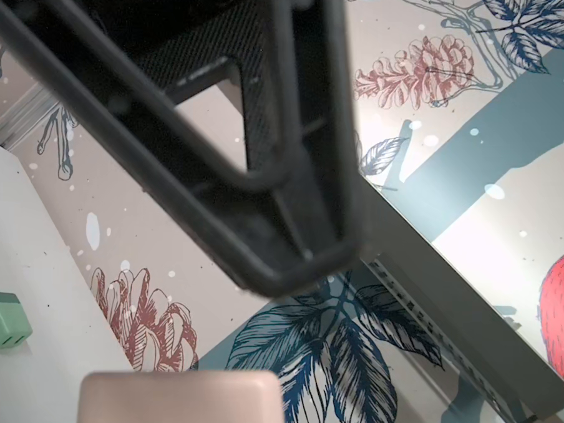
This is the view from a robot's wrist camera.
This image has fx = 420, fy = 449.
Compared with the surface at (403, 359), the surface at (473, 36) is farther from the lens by 12.2 cm.
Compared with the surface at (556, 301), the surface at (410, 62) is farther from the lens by 11.2 cm.
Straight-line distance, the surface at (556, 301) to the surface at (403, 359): 19.1 cm.
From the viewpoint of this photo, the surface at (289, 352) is 62.0 cm away.
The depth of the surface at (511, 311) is 61.6 cm.
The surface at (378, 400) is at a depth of 59.6 cm.
